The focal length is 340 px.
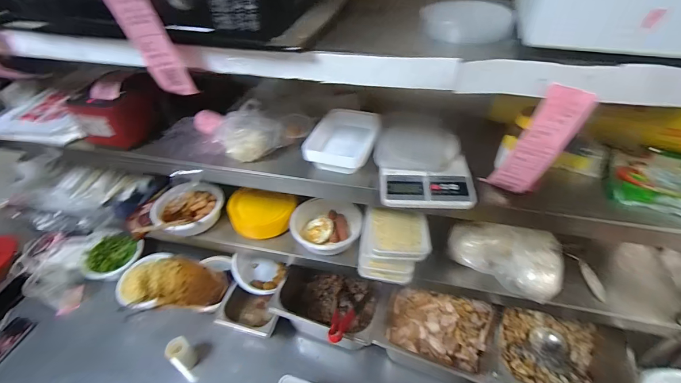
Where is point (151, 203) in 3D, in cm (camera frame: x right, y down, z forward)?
(-47.5, 3.1, 85.9)

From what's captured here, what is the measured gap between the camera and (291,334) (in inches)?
36.22

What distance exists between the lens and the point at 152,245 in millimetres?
1051

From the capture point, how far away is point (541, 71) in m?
0.414

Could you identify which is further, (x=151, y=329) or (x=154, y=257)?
(x=154, y=257)

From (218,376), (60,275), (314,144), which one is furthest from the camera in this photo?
(60,275)

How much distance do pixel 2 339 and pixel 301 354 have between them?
755 mm

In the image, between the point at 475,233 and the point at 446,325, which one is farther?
the point at 446,325

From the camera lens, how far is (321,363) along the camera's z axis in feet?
3.029

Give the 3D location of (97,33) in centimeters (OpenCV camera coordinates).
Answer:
(-49.8, -32.4, 70.1)

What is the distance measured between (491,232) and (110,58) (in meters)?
0.861

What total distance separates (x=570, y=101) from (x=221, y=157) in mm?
579

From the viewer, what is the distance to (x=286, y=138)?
0.703 m

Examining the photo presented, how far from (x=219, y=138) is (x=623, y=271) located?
0.983 meters

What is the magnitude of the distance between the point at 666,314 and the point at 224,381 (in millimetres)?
989

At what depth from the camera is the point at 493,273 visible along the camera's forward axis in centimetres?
71.3

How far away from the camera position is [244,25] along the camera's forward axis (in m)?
0.429

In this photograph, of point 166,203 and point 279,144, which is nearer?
point 279,144

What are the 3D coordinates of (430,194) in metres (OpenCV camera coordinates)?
(0.154, 0.005, 0.584)

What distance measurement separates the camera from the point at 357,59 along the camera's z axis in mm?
466

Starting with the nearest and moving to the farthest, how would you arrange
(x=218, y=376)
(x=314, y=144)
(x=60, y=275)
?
(x=314, y=144) < (x=218, y=376) < (x=60, y=275)

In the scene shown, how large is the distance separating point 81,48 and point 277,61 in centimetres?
42.5

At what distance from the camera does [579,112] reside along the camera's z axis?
43.0 cm
